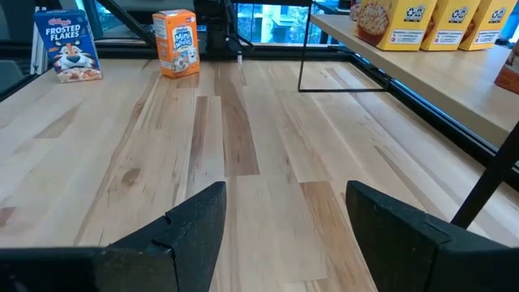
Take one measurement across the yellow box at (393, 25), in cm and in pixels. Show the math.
True span: about 7.7 cm
Endpoints: (357, 25), (426, 25)
Span in the image = 426 - 357 = 69 px
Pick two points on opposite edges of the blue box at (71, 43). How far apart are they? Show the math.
True span: about 8.0 cm
Endpoints: (48, 52), (92, 37)
Span in the image = sqrt((92 - 48)^2 + (52 - 37)^2) = 46 px
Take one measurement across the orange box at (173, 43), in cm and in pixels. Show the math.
True span: about 8.3 cm
Endpoints: (157, 46), (197, 41)
Span in the image = sqrt((197 - 157)^2 + (46 - 41)^2) = 40 px
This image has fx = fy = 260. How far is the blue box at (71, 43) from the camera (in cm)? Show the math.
Depth = focal length * true span / span in the image = 260 * 8.0 / 46 = 45.2 cm
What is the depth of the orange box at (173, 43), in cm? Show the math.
Depth = focal length * true span / span in the image = 260 * 8.3 / 40 = 54.0 cm
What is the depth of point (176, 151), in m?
0.36
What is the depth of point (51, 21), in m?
0.46
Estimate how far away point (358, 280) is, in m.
0.22
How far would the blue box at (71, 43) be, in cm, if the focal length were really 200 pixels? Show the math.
Depth = focal length * true span / span in the image = 200 * 8.0 / 46 = 34.8 cm
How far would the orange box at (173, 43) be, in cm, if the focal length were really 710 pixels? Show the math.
Depth = focal length * true span / span in the image = 710 * 8.3 / 40 = 147.3 cm
